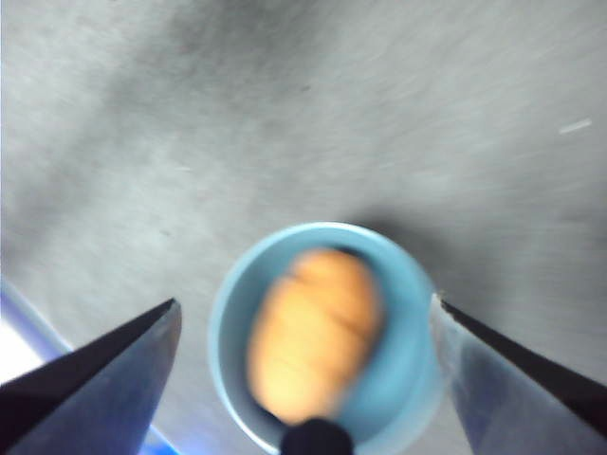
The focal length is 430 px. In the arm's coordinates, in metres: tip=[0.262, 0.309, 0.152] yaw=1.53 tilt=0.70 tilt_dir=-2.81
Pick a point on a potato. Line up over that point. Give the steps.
Potato: pixel (313, 332)
Spot straight below the gripper: (359, 323)
Error right in the image ≈ -0.023 m
Error up in the image ≈ -0.004 m
Image right, in the arm's axes = (cos(yaw), sin(yaw)) = (cos(1.53), sin(1.53)) = (0.041, 0.999)
Image up, in the arm's axes = (-sin(yaw), cos(yaw)) = (-0.999, 0.041)
Move = error right · image right + error up · image up = -0.023 · (0.041, 0.999) + (-0.004) · (-0.999, 0.041) = (0.003, -0.023) m
New position = tip + move = (0.262, 0.309) + (0.003, -0.023) = (0.265, 0.286) m
Length of the move = √(0.003² + (-0.023)²) = 0.023 m
Lined up before moving (within 0.02 m)? 0.023 ≥ 0.02, so no
